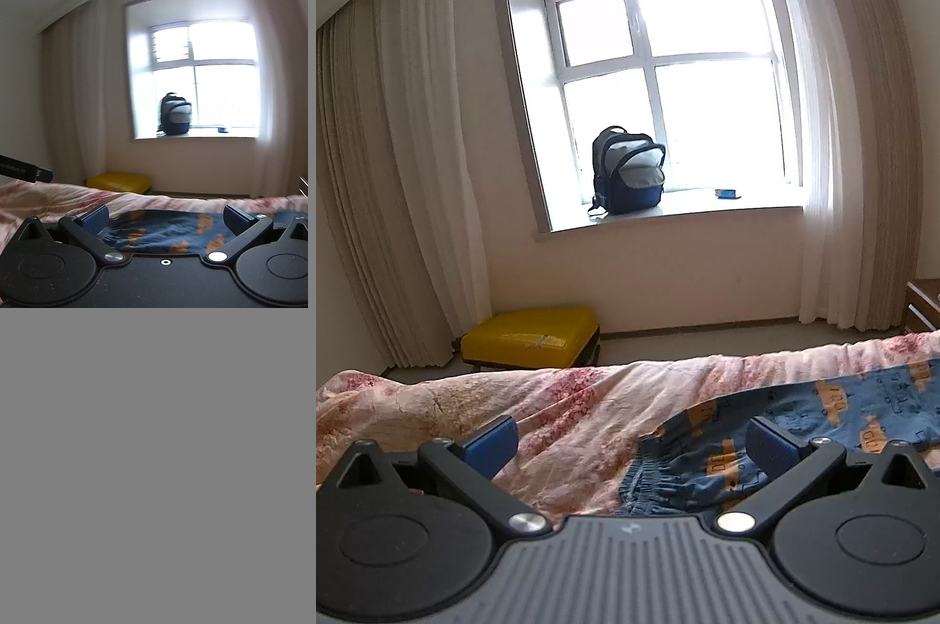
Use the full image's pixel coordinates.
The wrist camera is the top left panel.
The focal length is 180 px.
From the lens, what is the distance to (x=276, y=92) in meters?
1.16

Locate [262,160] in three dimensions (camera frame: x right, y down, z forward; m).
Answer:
(1.003, 0.046, 1.410)

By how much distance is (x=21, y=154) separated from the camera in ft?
5.79

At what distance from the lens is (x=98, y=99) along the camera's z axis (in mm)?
1765

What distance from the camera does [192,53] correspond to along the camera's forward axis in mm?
2087

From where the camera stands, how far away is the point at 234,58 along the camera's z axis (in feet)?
6.22

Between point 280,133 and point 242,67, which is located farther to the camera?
point 242,67

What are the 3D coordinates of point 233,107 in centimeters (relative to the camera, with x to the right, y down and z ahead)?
(100.2, -60.8, 203.1)

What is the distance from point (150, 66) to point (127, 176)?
152.1 cm

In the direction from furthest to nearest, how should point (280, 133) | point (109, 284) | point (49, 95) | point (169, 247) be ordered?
point (49, 95)
point (280, 133)
point (169, 247)
point (109, 284)

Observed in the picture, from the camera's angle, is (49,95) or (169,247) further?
(49,95)

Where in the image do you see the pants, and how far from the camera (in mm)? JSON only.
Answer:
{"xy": [176, 229], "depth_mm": 469}

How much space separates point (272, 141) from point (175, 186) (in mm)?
1099

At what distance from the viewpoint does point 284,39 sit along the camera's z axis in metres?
0.97

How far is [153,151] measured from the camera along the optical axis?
1.85 meters

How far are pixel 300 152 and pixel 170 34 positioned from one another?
7.375ft

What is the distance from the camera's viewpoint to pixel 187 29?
79.55 inches

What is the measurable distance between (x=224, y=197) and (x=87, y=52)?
2221 millimetres
